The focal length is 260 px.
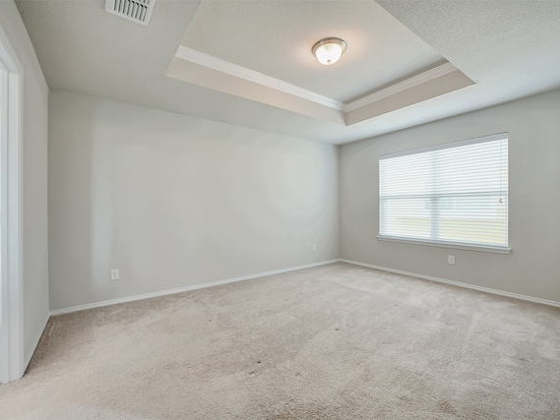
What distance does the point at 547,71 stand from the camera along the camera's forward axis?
2.50 metres

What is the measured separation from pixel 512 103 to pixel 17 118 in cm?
483

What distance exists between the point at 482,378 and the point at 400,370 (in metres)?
0.50

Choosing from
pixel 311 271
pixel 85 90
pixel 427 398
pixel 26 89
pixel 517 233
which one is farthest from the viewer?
pixel 311 271

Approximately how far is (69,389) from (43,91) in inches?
98.5

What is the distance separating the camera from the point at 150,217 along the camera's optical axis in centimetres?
316

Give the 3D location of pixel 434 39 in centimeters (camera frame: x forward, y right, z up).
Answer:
(204, 120, 133)

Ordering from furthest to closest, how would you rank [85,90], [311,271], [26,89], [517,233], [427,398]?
[311,271]
[517,233]
[85,90]
[26,89]
[427,398]

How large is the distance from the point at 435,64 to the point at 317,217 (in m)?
2.90

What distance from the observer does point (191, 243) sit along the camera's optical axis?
347 centimetres

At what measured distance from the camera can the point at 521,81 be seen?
268 centimetres

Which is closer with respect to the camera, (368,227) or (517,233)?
(517,233)

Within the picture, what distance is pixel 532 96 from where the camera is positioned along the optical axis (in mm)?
3079

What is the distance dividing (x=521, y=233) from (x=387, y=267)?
6.06ft

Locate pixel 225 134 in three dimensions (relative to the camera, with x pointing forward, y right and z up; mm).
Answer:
(3768, -799, 1110)

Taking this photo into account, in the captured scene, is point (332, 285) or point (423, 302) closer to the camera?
point (423, 302)

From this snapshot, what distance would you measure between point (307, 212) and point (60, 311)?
12.0ft

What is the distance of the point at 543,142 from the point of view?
9.93 ft

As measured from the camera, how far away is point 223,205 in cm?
376

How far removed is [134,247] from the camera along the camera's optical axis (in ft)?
10.0

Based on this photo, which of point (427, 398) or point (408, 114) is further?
point (408, 114)

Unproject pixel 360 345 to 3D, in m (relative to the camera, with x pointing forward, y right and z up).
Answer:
(2.09, 0.65, -1.09)

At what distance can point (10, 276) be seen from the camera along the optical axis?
159cm
